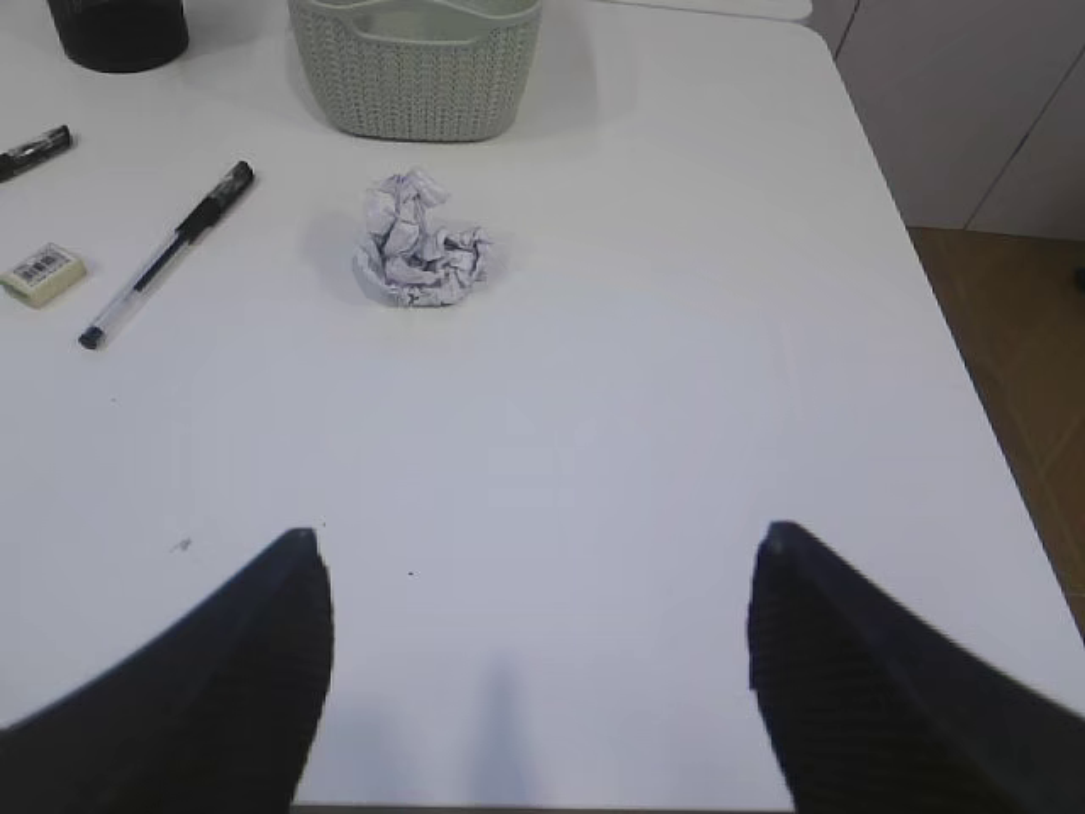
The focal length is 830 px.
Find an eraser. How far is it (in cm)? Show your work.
Pixel: (51, 270)
Opposite edges: (31, 257), (56, 295)
Size in pixels = sqrt((56 - 31)**2 + (295 - 257)**2) = 45 px
Actual size ~ 2.4 cm
Depth = focal length * actual size / size in pixels = 830 * 2.4 / 45 = 44.3 cm
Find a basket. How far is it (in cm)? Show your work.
Pixel: (397, 68)
Opposite edges: (306, 71), (528, 71)
Size in pixels = 528 - 306 = 222 px
Actual size ~ 13.2 cm
Depth = focal length * actual size / size in pixels = 830 * 13.2 / 222 = 49.4 cm
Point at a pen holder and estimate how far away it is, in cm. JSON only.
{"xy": [107, 34], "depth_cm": 52.9}
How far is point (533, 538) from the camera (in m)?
0.366
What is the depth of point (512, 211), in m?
0.504
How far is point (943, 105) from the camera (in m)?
1.433
